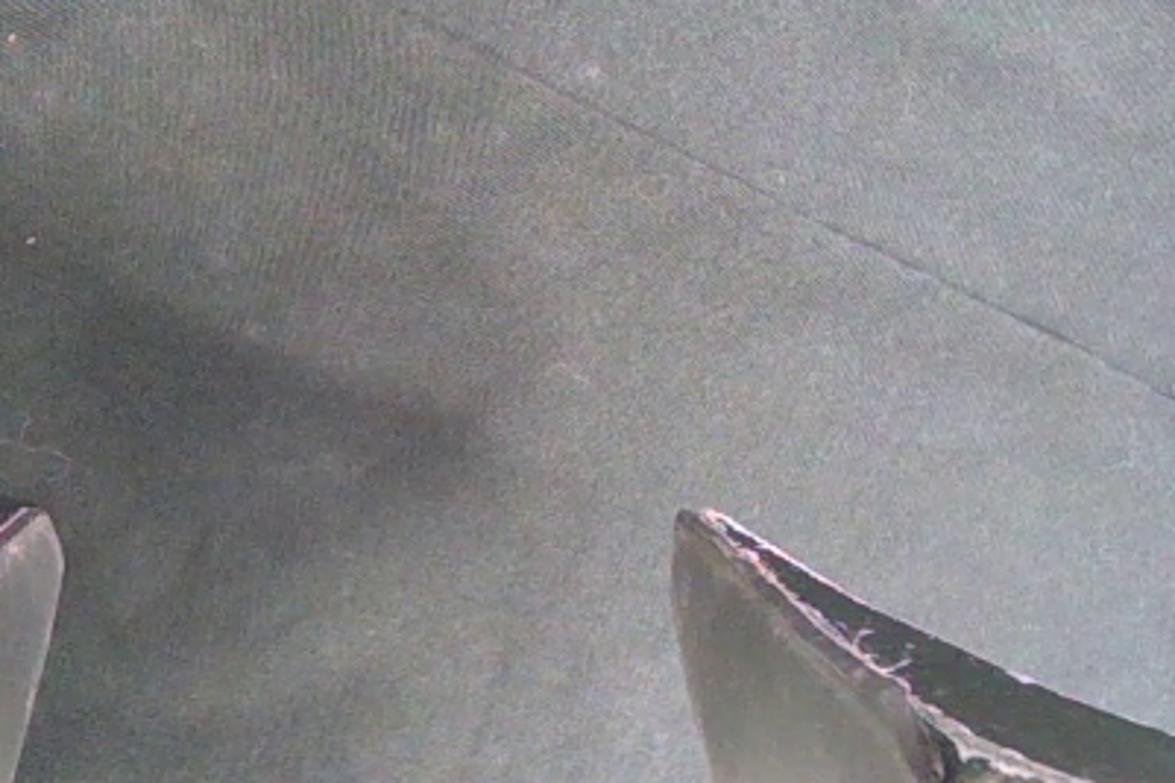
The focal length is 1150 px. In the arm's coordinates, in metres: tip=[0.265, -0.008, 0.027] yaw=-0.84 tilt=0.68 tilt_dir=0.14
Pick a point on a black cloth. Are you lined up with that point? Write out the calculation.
Black cloth: at (373, 118)
Where the gripper would land, going straight down: (307, 481)
Gap right in the picture ≈ 0.011 m
Gap up in the picture ≈ 0.051 m
Picture right, in the arm's axes = (cos(yaw), sin(yaw)) = (cos(-0.84), sin(-0.84)) = (0.667, -0.745)
Picture up, in the arm's axes = (-sin(yaw), cos(yaw)) = (0.745, 0.667)
Move = gap right × picture right + gap up × picture up = 0.011 × (0.667, -0.745) + 0.051 × (0.745, 0.667) = (0.045, 0.026) m
Target = tip + move = (0.265, -0.008) + (0.045, 0.026) = (0.310, 0.018) m
Distance to move = √(0.045² + 0.026²) = 0.052 m
Lined up (within 0.02 m)? 0.052 ≥ 0.02, so no
